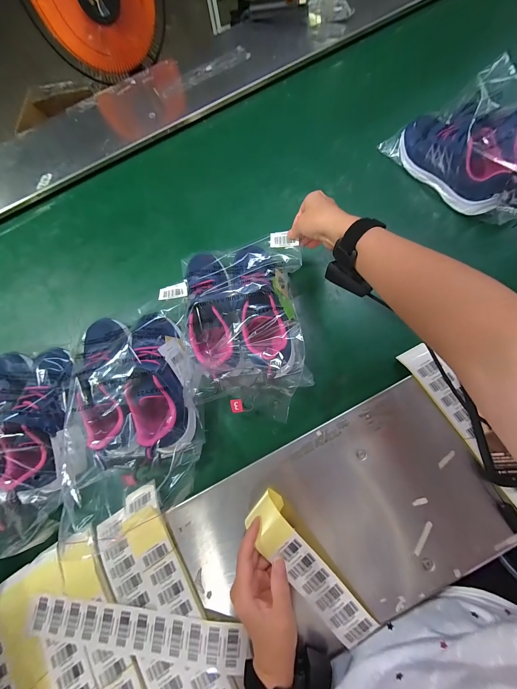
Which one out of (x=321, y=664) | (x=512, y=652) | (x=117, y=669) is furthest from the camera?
(x=117, y=669)

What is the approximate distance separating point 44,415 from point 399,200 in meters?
0.779

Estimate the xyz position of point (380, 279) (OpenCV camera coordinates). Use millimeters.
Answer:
(145, -76, 294)

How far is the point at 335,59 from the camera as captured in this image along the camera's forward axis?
632 millimetres

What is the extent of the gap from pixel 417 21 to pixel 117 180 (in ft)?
2.737

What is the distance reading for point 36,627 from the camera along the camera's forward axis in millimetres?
349

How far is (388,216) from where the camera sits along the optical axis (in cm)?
53.2

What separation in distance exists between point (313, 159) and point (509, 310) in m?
0.529

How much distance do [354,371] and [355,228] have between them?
0.246 metres

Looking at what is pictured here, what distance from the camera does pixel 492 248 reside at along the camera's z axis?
480mm

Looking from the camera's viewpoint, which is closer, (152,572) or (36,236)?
(152,572)

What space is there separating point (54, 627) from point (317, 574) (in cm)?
37.6

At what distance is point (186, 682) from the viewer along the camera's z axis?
32.0 cm

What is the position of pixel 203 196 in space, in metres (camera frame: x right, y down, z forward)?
(-0.121, -0.324, 0.547)

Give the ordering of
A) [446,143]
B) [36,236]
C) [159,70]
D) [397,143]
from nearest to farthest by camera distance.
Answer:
[446,143] < [397,143] < [36,236] < [159,70]

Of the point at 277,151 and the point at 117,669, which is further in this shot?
the point at 277,151

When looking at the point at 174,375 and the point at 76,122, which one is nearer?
the point at 174,375

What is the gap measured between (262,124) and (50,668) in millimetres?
1037

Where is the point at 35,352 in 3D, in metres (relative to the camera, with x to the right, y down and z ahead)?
(-0.458, 0.016, 0.511)

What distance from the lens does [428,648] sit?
28.8cm

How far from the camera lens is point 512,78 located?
1.521ft

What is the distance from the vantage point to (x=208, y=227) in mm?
545

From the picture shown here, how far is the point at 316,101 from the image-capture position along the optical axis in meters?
0.604
